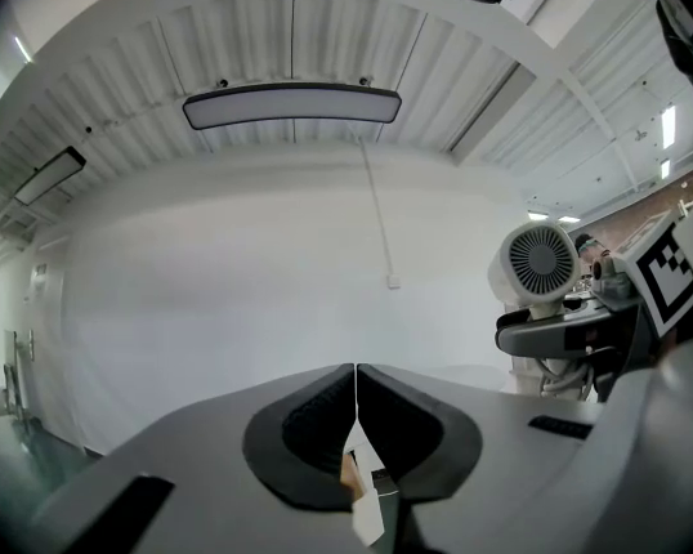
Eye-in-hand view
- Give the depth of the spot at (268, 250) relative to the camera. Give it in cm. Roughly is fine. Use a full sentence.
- Seen from the camera, the spot at (268, 250) lies at a depth of 129 cm.
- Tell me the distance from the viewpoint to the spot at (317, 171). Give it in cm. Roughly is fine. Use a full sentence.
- The range from the camera to the spot at (317, 171) is 151 cm.
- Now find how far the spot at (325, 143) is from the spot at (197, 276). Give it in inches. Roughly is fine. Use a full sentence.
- The segment joining the spot at (197, 276) and the spot at (325, 143) has a length of 61 in.
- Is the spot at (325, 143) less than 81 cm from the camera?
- No
